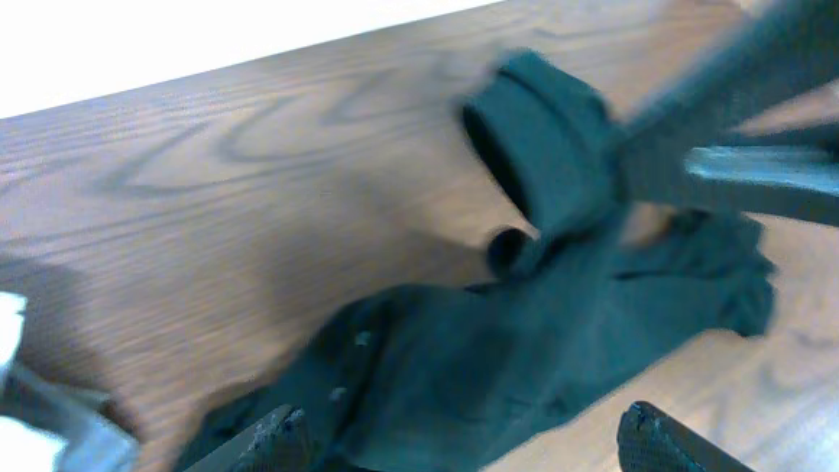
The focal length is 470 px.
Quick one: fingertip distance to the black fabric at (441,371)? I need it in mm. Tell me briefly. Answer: 258 millimeters away.
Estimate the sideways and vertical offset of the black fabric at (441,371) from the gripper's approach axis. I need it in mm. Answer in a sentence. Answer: The gripper should go 18 millimeters to the left and 154 millimeters down.
